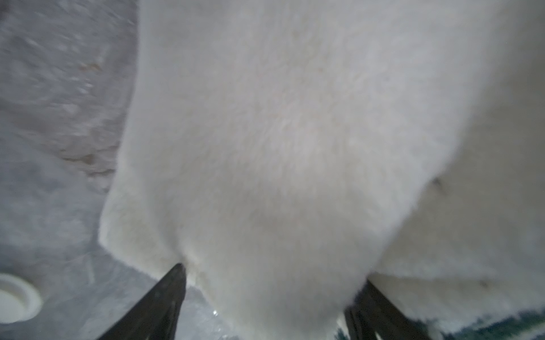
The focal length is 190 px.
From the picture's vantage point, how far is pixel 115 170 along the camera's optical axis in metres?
0.141

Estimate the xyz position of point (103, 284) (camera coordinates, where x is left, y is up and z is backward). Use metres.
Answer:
(0.154, -0.102, -0.180)

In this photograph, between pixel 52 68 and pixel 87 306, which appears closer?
pixel 52 68

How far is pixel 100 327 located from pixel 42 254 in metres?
0.092

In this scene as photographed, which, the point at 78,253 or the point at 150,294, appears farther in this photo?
the point at 78,253

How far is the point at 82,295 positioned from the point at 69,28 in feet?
0.706

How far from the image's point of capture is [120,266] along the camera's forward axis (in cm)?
17.2

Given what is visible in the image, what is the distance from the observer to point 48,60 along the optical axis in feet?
0.397

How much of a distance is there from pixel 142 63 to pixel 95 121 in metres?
0.052

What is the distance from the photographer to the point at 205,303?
18.4cm

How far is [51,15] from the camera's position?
11.3cm

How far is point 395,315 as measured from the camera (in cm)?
6.4

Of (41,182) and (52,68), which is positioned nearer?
(52,68)

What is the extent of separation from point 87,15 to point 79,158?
0.290 ft

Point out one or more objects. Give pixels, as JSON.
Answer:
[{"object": "white folded towel", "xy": [280, 132]}]

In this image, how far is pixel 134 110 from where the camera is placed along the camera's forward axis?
0.130m

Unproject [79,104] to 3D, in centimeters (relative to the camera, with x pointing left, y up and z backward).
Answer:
(12.7, 4.0, -12.9)

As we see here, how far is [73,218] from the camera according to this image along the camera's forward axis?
0.157 metres
